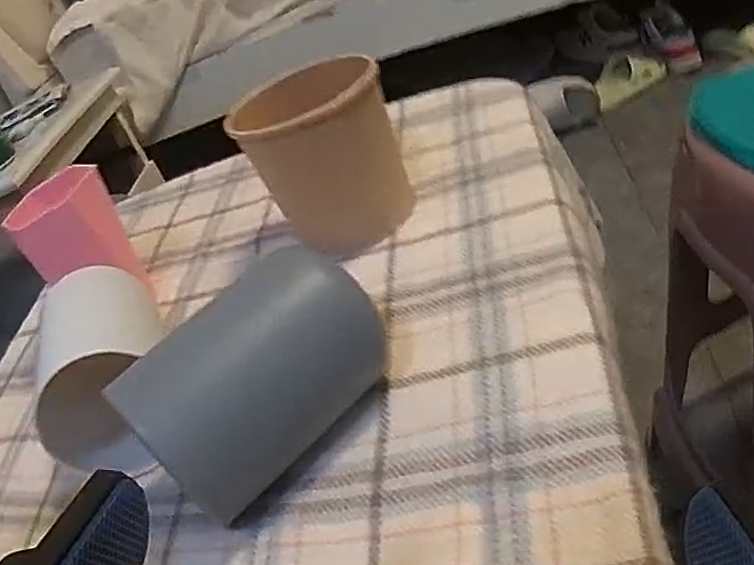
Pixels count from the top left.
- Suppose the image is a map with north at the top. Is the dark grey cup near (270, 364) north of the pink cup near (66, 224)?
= no
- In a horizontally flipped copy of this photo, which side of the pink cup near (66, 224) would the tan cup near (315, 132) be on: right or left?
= left
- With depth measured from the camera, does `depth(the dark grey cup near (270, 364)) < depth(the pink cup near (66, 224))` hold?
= yes
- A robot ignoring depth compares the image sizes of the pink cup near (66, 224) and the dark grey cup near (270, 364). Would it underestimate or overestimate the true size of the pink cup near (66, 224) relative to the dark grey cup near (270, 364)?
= underestimate
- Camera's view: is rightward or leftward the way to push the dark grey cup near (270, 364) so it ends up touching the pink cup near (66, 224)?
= leftward
